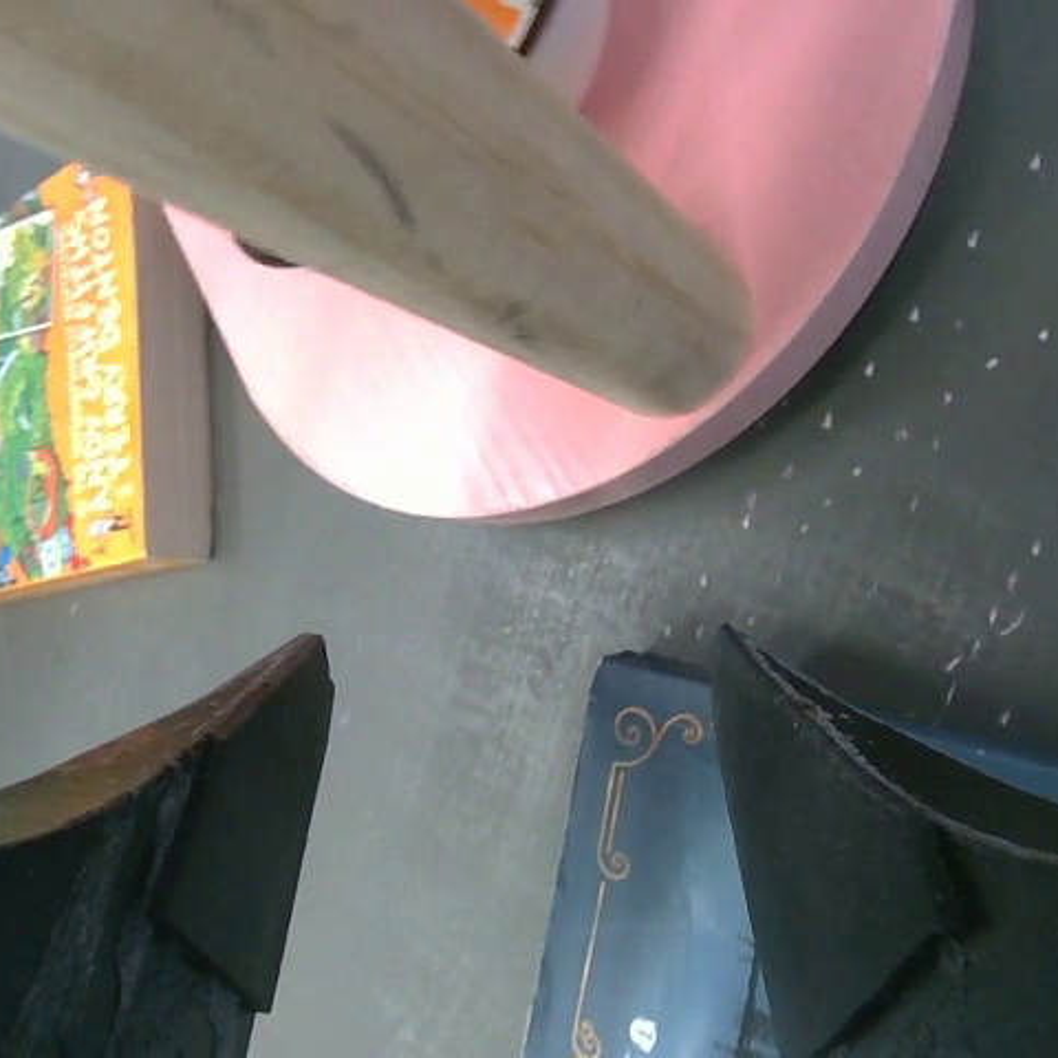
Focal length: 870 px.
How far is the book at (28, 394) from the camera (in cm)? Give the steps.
True span: about 13.4 cm
Endpoints: (19, 199), (37, 589)
Apparent span = sqrt((37 - 19)^2 + (589 - 199)^2) = 390 px
Distance = focal length * true span / apparent span = 870 * 13.4 / 390 = 29.9 cm
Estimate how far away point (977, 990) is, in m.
0.060
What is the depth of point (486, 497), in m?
0.168
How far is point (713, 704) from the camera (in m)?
0.146
